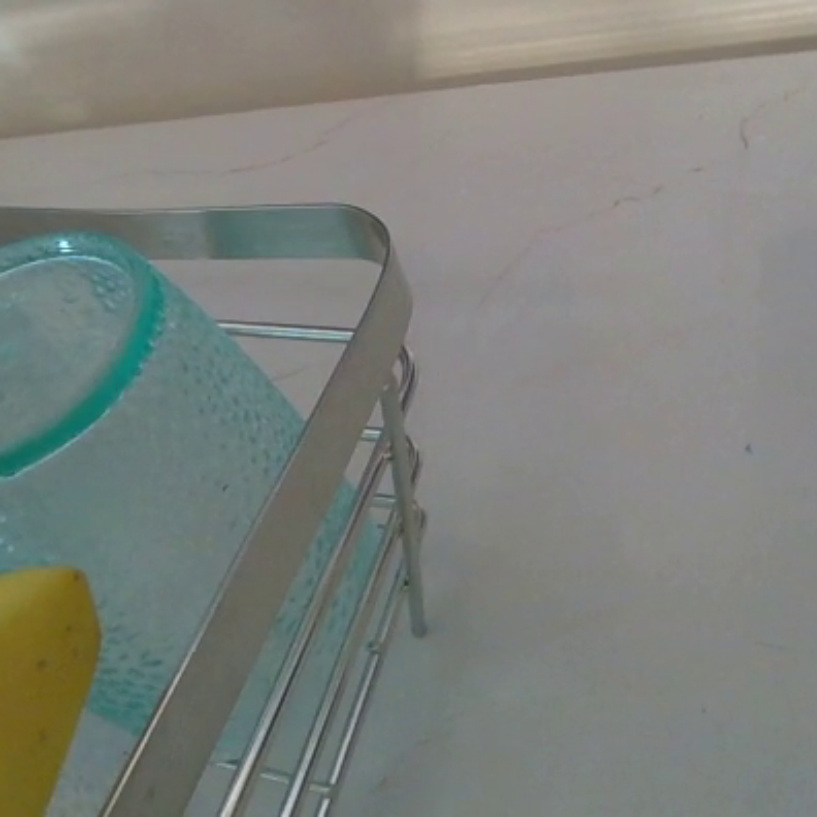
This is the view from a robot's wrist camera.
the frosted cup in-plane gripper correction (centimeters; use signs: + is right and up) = [-5.8, 0.3]
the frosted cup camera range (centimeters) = 11.5
